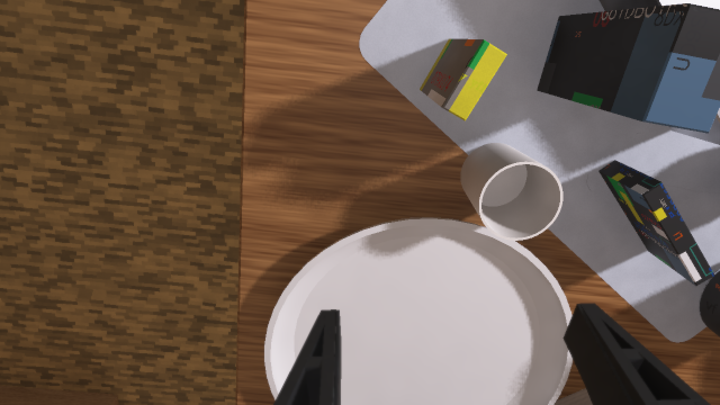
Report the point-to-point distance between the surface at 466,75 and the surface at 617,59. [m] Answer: About 0.071 m.
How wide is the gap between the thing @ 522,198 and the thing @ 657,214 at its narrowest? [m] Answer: About 0.049 m.
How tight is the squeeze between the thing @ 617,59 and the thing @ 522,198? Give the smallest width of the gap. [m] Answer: About 0.037 m.
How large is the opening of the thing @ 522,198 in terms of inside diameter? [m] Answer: About 0.046 m.
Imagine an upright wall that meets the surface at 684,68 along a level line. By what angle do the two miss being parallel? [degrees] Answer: About 90 deg.
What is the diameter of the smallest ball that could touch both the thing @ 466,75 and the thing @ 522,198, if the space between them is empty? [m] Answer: About 0.042 m.
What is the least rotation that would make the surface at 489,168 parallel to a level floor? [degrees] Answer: About 88 deg.
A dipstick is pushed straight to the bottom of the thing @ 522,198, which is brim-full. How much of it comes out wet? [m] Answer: About 0.049 m.
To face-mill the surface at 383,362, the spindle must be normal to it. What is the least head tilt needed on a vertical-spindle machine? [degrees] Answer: About 0 deg.
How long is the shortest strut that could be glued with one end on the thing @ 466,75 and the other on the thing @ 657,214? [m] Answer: About 0.125 m.
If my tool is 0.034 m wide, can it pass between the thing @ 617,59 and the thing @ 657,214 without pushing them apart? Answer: Yes.
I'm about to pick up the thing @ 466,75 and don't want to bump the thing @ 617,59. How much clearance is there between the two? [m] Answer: About 0.052 m.
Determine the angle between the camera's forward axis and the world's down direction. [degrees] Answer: About 20 deg.
